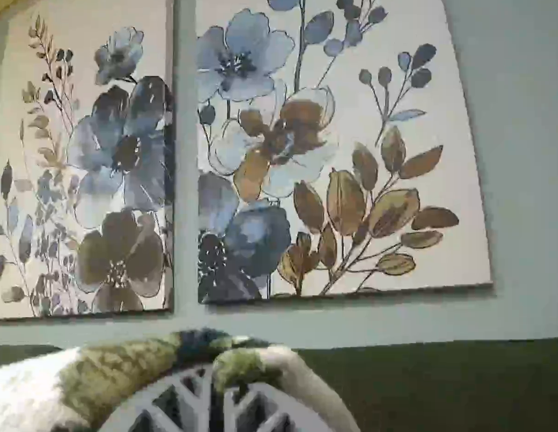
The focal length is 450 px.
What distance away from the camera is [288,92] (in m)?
1.058

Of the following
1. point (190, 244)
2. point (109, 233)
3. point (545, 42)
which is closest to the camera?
point (545, 42)

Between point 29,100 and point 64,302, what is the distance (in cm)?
76.6

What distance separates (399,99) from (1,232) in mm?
1285

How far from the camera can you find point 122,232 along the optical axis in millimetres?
1163

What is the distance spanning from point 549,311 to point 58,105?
144.4 cm

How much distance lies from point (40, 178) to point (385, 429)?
4.224 feet

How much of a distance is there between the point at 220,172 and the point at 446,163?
19.65 inches

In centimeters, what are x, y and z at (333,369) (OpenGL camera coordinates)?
(7.1, -19.1, -55.6)

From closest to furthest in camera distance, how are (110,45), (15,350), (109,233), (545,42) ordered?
(15,350), (545,42), (109,233), (110,45)

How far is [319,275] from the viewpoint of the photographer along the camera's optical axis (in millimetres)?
928

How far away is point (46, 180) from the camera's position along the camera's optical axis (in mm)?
1338

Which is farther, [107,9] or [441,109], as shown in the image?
[107,9]

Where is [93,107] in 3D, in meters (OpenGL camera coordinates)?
(-0.561, 0.342, -1.321)

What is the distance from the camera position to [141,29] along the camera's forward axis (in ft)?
4.312

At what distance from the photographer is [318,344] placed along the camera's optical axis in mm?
915

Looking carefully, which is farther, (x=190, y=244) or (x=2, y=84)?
(x=2, y=84)

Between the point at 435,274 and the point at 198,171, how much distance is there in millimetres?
598

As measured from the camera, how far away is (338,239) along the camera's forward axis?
93.1cm

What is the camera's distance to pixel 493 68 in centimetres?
91.6

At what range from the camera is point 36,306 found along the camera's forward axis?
1.234m

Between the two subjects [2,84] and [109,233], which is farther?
[2,84]

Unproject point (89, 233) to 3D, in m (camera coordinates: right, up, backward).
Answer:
(-0.532, -0.043, -1.213)
